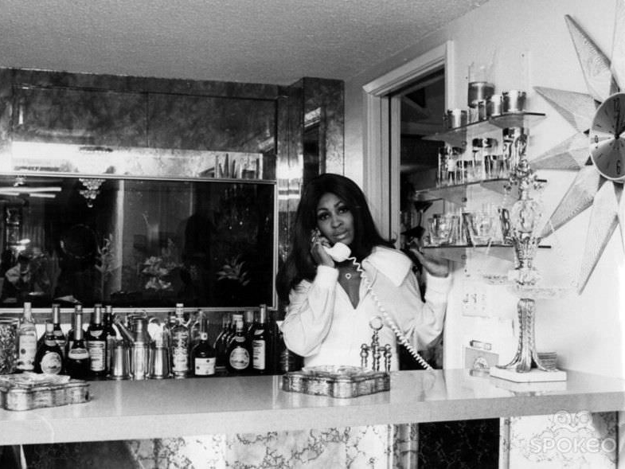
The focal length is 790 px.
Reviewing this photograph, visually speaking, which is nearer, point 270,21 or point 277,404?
point 277,404

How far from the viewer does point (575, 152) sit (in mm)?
2324

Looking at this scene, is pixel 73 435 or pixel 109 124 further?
pixel 109 124

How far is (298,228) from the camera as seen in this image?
3342mm

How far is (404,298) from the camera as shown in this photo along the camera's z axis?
3.19m

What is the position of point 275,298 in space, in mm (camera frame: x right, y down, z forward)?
(-199, 338, 4184)

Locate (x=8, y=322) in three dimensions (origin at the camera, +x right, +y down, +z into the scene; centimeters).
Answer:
(-89, 26, 232)

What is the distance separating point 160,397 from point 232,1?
1.57 meters

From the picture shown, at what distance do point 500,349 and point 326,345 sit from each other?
26.9 inches

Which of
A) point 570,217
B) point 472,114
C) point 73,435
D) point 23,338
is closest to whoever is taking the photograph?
point 73,435

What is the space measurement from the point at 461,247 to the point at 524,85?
1.88 ft

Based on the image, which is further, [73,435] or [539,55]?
[539,55]

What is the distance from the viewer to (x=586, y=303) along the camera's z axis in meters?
2.28

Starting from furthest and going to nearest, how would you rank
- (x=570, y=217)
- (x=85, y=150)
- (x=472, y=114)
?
1. (x=85, y=150)
2. (x=472, y=114)
3. (x=570, y=217)

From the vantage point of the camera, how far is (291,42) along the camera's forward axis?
11.1 ft

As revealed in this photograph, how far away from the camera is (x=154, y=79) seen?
4.12m

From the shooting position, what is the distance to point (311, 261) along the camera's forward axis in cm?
327

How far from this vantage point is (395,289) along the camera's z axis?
125 inches

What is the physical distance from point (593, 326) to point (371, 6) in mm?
1387

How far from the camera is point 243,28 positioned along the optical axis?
3167mm

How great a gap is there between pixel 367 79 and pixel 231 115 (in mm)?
810

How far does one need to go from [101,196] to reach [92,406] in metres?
2.44

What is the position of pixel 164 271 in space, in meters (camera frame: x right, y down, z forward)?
(-0.76, 0.19, 4.04)
